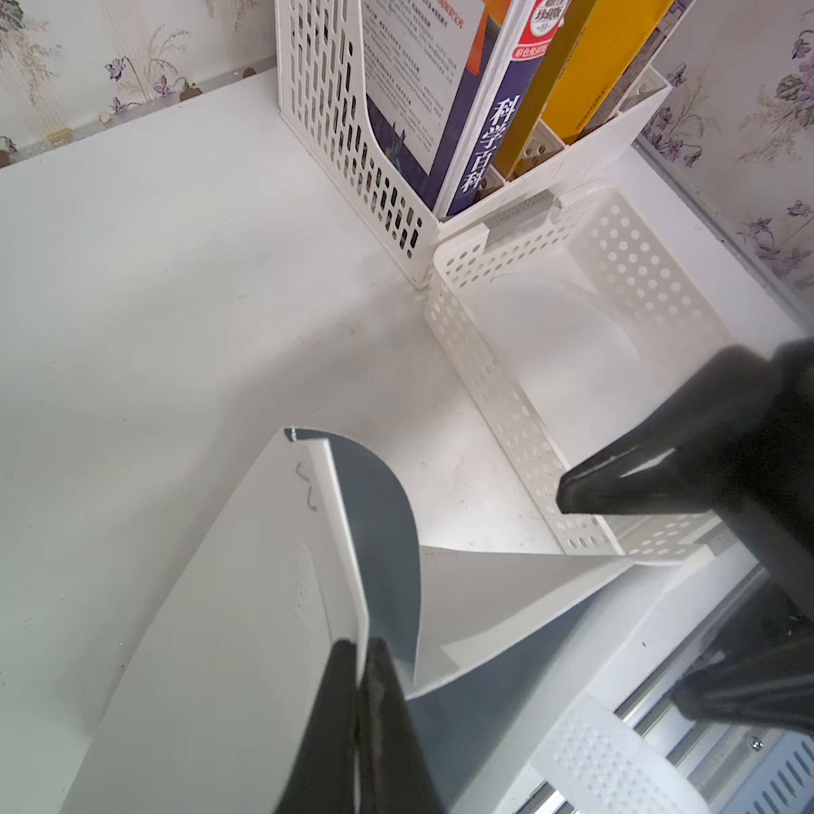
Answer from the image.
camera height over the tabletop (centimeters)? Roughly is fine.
40 centimetres
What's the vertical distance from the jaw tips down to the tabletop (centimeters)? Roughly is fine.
29 centimetres
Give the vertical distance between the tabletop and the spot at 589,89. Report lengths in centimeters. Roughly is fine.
10 centimetres
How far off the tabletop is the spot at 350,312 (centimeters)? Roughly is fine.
0 centimetres
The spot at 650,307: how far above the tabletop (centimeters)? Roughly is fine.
4 centimetres
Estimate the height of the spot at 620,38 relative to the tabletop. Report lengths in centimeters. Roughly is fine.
14 centimetres
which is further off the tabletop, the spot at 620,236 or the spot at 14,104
The spot at 620,236
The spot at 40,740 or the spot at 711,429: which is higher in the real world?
The spot at 711,429
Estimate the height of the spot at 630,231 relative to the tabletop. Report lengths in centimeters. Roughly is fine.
7 centimetres
